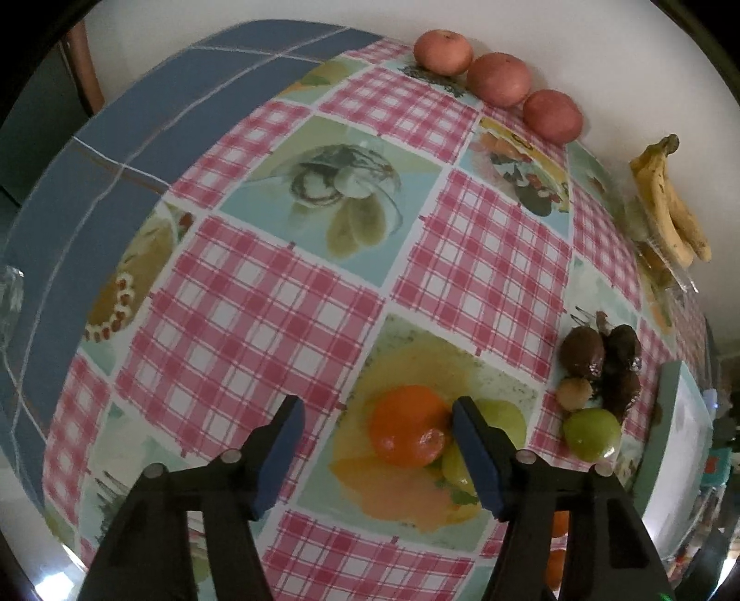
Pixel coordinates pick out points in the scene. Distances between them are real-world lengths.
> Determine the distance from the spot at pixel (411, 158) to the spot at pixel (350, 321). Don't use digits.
One hundred thirty-two millimetres
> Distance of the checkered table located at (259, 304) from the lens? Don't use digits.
One hundred forty millimetres
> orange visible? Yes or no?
Yes
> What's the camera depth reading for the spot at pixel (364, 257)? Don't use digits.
One hundred fifty-eight millimetres
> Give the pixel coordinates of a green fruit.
(592, 434)
